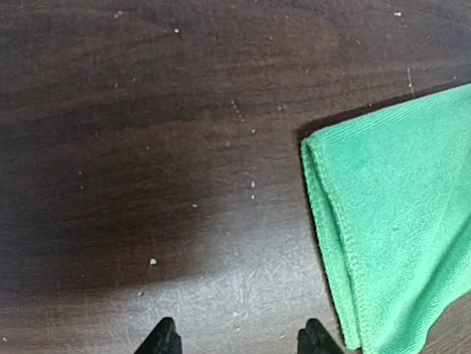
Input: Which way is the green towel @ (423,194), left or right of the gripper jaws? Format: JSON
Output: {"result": "right"}
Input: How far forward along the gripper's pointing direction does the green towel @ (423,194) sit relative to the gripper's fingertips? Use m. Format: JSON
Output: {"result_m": 0.089}
